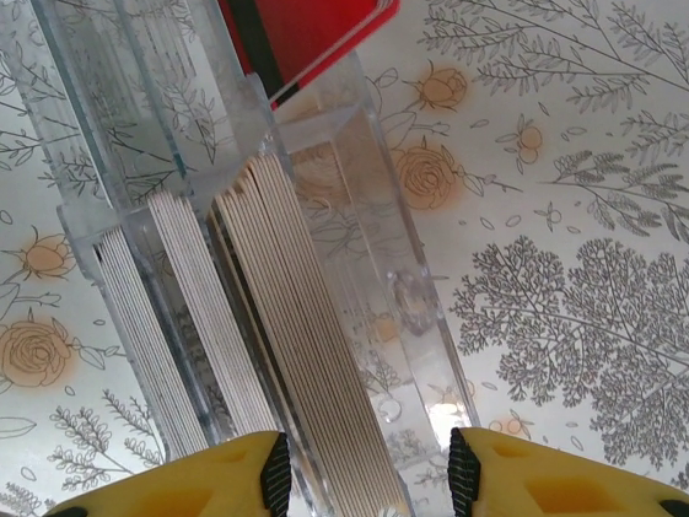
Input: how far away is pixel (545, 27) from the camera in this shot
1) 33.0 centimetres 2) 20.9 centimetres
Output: 2
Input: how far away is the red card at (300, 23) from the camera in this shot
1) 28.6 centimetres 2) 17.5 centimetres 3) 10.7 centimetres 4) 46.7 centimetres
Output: 3
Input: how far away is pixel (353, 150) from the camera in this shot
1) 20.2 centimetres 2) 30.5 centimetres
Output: 1
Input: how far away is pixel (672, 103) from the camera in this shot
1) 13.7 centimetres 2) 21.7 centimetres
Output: 2
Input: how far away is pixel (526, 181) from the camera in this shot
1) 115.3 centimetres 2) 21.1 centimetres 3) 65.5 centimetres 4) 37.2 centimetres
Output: 2
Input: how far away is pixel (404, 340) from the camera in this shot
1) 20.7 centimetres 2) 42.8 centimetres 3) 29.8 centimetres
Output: 1
